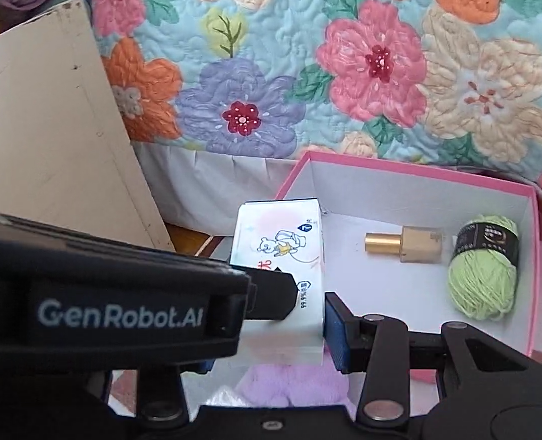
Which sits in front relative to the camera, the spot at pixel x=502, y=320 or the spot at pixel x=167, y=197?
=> The spot at pixel x=502, y=320 is nearer the lens.
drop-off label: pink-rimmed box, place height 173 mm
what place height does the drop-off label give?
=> 173 mm
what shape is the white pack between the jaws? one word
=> Rectangular
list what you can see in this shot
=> A black gripper, a white printed pack, a pink-edged box, a ball of green yarn, a gold and clear bottle-like item, something purple and a floral quilt.
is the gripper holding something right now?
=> Yes, it is.
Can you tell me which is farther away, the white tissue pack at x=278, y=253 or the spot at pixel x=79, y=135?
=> The spot at pixel x=79, y=135 is deeper.
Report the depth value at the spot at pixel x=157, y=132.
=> 51 centimetres.
